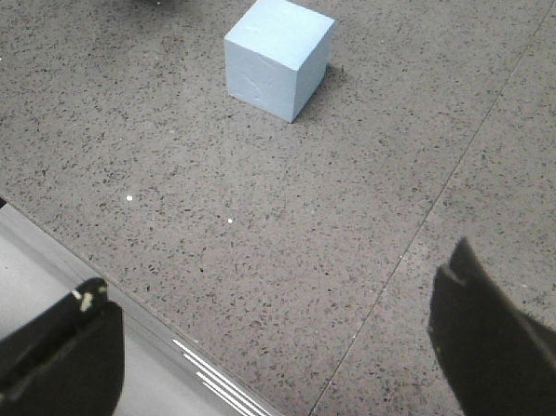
What offset, measured in the gripper's frame, separates the fingertips from the block located at x=278, y=47 in cm? Just the number. Positive means right and up and forward.
0.5, 4.6, 23.5
